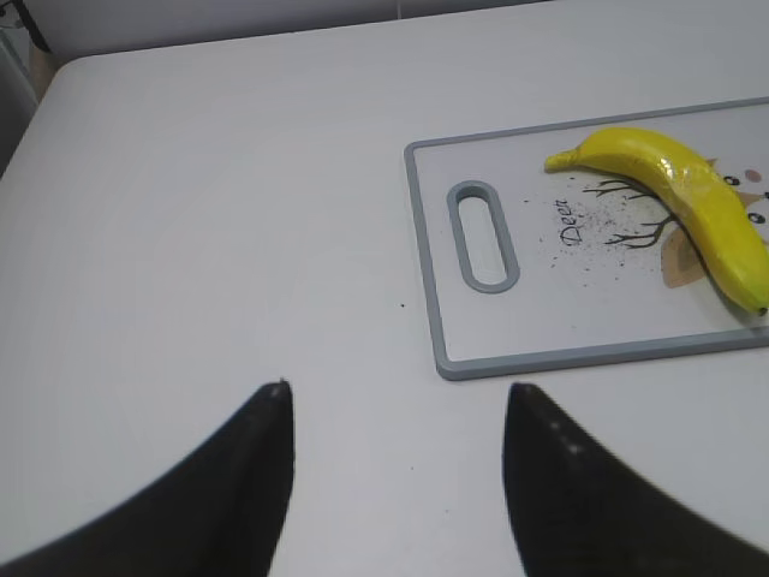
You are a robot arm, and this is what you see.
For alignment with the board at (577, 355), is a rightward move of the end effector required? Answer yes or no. Yes.
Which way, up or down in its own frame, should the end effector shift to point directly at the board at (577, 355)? Down.
